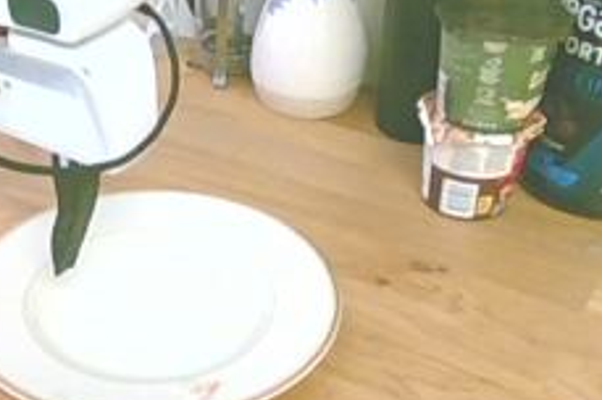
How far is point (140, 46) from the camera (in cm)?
54.3
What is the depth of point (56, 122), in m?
0.567
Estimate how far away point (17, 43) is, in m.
0.538
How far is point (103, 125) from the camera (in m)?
0.543
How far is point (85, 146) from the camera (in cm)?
56.4
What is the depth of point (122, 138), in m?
0.547
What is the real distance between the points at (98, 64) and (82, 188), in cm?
10.3
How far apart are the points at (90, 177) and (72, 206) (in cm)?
2.0
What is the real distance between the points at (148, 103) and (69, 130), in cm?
4.5
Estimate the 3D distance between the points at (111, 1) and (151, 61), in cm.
4.4
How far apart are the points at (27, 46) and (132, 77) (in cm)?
5.6
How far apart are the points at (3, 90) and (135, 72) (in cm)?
8.3
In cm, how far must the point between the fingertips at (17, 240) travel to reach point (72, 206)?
7.9
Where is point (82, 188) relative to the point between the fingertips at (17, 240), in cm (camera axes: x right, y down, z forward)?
4.8, -2.6, -6.6
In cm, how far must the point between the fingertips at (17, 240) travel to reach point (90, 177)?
9.0
